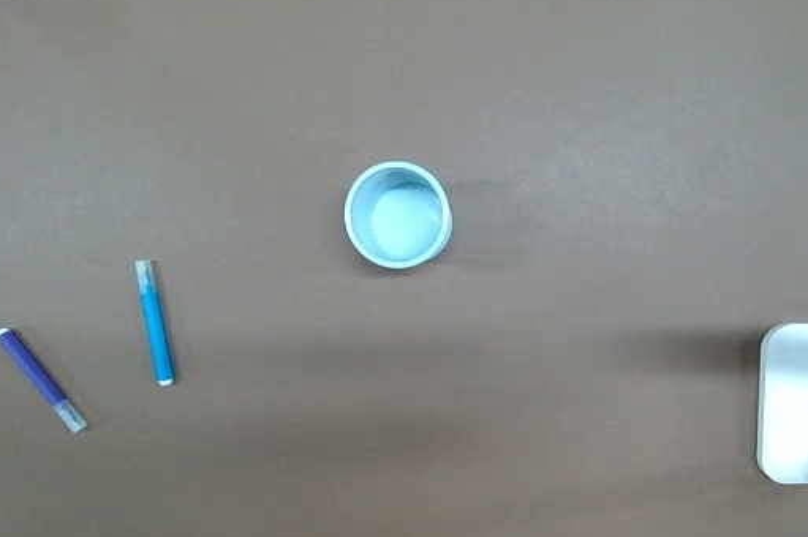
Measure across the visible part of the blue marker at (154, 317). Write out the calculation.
True span ≈ 13.0 cm
Edges: (144, 261), (166, 384)
Apparent span = sqrt((166 - 144)^2 + (384 - 261)^2) = 125 px
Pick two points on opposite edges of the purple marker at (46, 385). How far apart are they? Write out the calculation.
True span ≈ 13.3 cm
Edges: (0, 328), (81, 429)
Apparent span = sqrt((81 - 0)^2 + (429 - 328)^2) = 129 px
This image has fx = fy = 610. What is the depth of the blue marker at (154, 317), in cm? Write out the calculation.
Depth = focal length * true span / apparent span = 610 * 13.0 / 125 = 63.4 cm
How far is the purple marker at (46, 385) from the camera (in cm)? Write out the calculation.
Depth = focal length * true span / apparent span = 610 * 13.3 / 129 = 62.9 cm
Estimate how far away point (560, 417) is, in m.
0.646
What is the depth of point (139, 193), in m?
0.620
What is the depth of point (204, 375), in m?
0.651
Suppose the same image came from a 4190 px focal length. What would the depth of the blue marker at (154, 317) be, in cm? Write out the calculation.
Depth = focal length * true span / apparent span = 4190 * 13.0 / 125 = 435.8 cm
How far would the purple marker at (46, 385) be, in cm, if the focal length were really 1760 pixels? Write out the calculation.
Depth = focal length * true span / apparent span = 1760 * 13.3 / 129 = 181.5 cm
